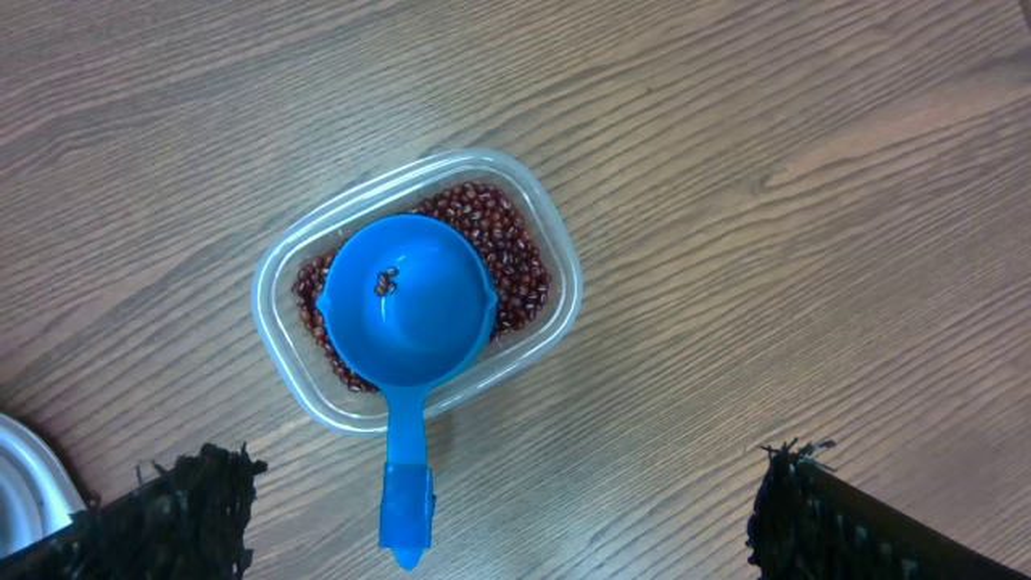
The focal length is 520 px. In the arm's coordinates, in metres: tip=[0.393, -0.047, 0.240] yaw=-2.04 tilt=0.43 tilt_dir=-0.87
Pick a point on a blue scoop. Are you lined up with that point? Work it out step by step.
Blue scoop: at (409, 335)
Going straight down, the gripper lands at: (451, 343)
Error right in the image ~ -0.021 m
Error up in the image ~ 0.003 m
Image right, in the arm's axes = (cos(yaw), sin(yaw)) = (cos(-2.04), sin(-2.04)) = (-0.452, -0.892)
Image up, in the arm's axes = (-sin(yaw), cos(yaw)) = (0.892, -0.452)
Move = error right * image right + error up * image up = -0.021 * (-0.452, -0.892) + 0.003 * (0.892, -0.452) = (0.012, 0.017) m
Goal = tip + move = (0.393, -0.047) + (0.012, 0.017) = (0.405, -0.030) m
Distance to move = sqrt(0.012**2 + 0.017**2) = 0.021 m
Lined up (within 0.02 m)? 0.021 >= 0.02, so no
